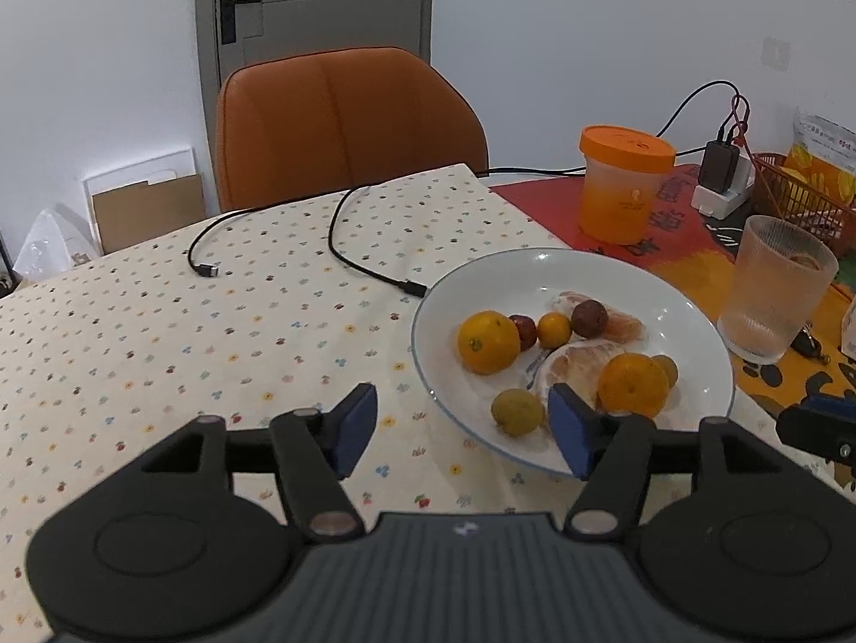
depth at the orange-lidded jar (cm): 38.4
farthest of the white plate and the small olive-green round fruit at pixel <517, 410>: white plate
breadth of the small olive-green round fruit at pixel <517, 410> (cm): 2.6
